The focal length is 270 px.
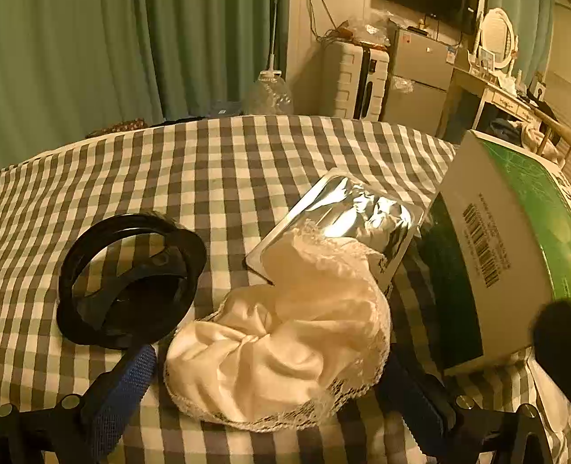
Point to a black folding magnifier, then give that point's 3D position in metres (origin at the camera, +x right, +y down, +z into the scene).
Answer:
(127,283), at (-0.081, 0.024, 0.120)

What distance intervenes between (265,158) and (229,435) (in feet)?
0.56

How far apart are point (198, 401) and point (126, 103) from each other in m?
1.73

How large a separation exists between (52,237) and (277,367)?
175mm

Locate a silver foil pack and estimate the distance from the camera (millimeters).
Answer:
(344, 212), 154 millimeters

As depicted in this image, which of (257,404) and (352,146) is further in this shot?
(352,146)

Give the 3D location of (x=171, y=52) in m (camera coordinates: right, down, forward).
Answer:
(-0.695, -1.191, 1.358)

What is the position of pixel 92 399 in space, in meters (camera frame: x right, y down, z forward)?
(-0.057, 0.048, 0.053)

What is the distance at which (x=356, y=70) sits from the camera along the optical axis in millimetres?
1175

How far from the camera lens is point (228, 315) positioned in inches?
3.67

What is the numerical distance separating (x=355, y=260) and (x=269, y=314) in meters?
0.04

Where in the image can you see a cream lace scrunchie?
(277, 345)

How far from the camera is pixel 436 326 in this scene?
0.385 ft

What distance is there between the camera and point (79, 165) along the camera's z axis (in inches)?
7.24

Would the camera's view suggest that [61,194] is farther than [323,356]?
Yes

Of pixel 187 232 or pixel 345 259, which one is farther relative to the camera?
pixel 187 232

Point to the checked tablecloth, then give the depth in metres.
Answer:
(189, 172), 0.179 metres

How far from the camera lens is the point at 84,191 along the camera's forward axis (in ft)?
0.55

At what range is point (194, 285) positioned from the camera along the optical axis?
0.12m

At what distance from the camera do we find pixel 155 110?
1576 mm

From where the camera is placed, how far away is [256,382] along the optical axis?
76 millimetres
